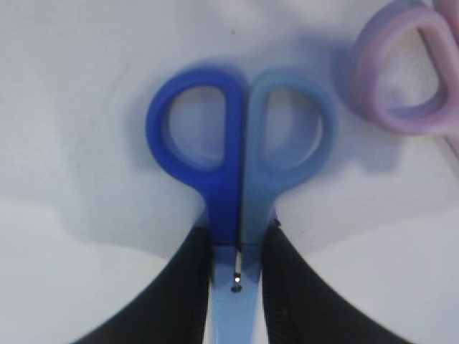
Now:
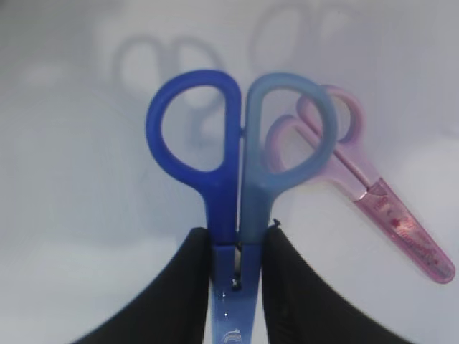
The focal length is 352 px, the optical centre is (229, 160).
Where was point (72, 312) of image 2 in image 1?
[22, 249]
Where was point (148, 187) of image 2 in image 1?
[138, 97]
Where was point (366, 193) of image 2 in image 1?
out of view
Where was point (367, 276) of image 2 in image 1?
[437, 266]
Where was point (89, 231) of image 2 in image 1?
[40, 151]
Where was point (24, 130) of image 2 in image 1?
out of view
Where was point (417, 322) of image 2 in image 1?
out of view
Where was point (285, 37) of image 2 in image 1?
out of view
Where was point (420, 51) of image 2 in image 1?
out of view
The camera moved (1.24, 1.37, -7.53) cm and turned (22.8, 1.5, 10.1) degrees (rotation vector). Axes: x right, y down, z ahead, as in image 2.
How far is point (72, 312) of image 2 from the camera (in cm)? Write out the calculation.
Match in image 1: (22, 249)
Lens distortion: small
Corrected for the turn = (22, 249) rotated by (-22.8, -1.5, -10.1) degrees = (-5, 478)
Parallax in y = 478 - 312 = 166 px
Pixels from centre = 478 - 160 = 318 px
Depth = (focal length * move down - pixels from centre * move ahead) / parallax = (352 * 1.37 - 318 * (-7.53)) / 166 = (482.24 - (-2394.54)) / 166 = 2876.78 / 166 = 17.3 cm
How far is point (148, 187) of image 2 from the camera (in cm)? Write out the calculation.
Match in image 1: (138, 97)
Lens distortion: small
Corrected for the turn = (138, 97) rotated by (-22.8, -1.5, -10.1) degrees = (129, 257)
Parallax in y = 257 - 187 = 70 px
Pixels from centre = 257 - 160 = 97 px
Depth = (focal length * move down - pixels from centre * move ahead) / parallax = (352 * 1.37 - 97 * (-7.53)) / 70 = (482.24 - (-730.41)) / 70 = 1212.65 / 70 = 17.3 cm
